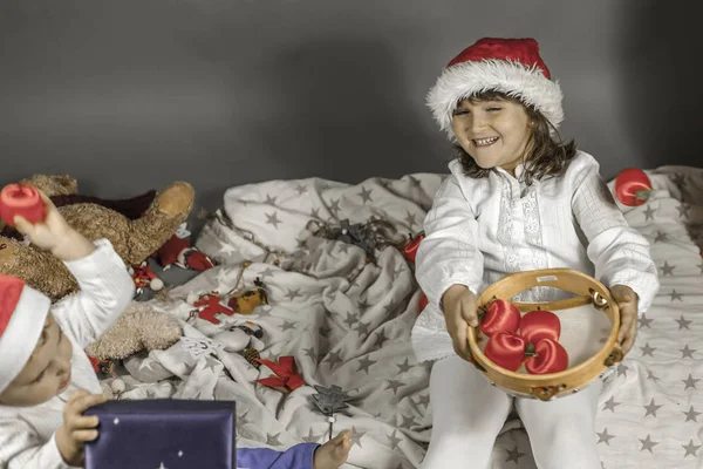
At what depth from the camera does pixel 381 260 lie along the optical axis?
2.14 m

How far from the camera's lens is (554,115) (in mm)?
1661

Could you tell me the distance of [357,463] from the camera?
1.64m

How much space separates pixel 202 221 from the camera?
93.6 inches

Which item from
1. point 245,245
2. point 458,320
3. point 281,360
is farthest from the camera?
point 245,245

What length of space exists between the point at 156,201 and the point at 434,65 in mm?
924

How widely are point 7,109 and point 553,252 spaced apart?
164cm

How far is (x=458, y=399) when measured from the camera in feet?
5.10

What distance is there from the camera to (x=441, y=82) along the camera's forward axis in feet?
5.39

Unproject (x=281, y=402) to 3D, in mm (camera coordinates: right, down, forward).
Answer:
(-130, 314, 1797)

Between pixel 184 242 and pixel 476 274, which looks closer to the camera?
pixel 476 274

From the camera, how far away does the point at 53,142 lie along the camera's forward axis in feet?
8.44

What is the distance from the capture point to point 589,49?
261cm

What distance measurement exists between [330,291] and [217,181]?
0.58 m

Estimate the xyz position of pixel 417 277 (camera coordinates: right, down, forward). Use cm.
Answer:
(11, 7, 165)

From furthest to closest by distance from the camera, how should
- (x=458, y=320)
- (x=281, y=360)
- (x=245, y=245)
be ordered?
(x=245, y=245) → (x=281, y=360) → (x=458, y=320)

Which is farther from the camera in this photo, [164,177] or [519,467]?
[164,177]

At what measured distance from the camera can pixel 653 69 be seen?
2600 millimetres

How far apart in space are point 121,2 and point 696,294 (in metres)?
1.60

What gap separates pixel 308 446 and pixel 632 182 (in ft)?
3.10

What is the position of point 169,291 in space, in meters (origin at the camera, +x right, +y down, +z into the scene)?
(-0.40, 0.13, 2.12)

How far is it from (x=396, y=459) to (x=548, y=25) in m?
1.41

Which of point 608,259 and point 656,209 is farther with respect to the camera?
point 656,209
